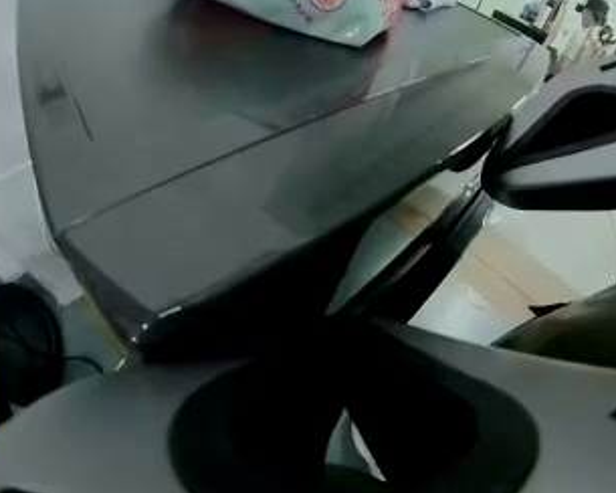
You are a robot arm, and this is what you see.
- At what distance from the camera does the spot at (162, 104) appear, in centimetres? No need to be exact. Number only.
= 10
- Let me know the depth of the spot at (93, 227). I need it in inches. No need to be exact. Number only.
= 3
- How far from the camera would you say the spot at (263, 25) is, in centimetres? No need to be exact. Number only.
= 15
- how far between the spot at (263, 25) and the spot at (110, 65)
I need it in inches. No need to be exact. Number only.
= 4
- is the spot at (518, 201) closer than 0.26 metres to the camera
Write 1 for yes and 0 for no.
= 1
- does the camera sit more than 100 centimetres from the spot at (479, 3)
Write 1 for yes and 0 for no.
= 1
